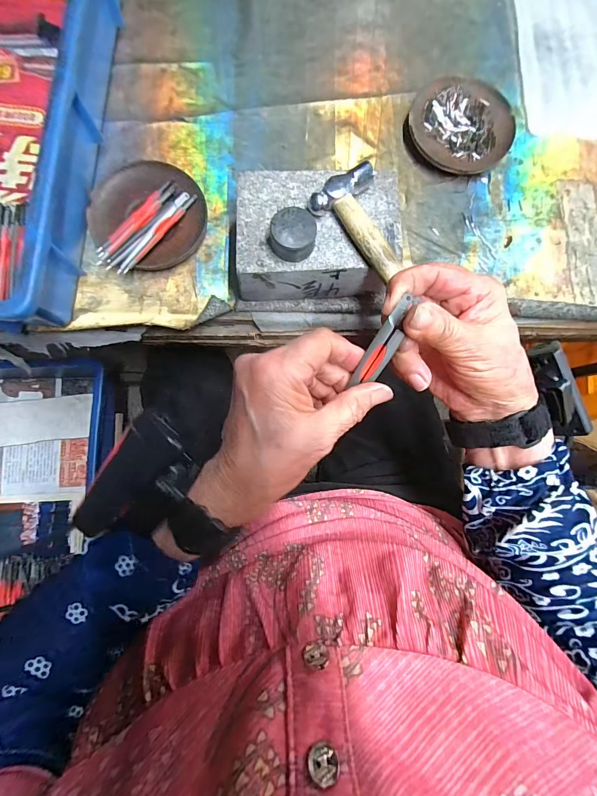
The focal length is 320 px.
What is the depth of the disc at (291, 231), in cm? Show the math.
Endpoints: (291, 206), (291, 262)
Actual span ~ 4.7 cm
Span in the image = 262 - 206 = 56 px
Distance from the camera = focal length * actual span / span in the image = 320 * 4.7 / 56 = 26.9 cm
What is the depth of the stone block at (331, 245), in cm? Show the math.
Endpoints: (236, 236), (402, 238)
Actual span ~ 16.1 cm
Span in the image = sqrt((402 - 236)**2 + (238 - 236)**2) = 166 px
Distance from the camera = focal length * actual span / span in the image = 320 * 16.1 / 166 = 31.0 cm
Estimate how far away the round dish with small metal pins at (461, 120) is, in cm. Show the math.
Endpoints: (407, 126), (515, 126)
Actual span ~ 12.1 cm
Span in the image = 515 - 407 = 108 px
Distance from the camera = focal length * actual span / span in the image = 320 * 12.1 / 108 = 35.9 cm
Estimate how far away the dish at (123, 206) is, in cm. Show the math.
Endpoints: (87, 216), (207, 216)
Actual span ~ 12.3 cm
Span in the image = 207 - 87 = 120 px
Distance from the camera = focal length * actual span / span in the image = 320 * 12.3 / 120 = 32.8 cm
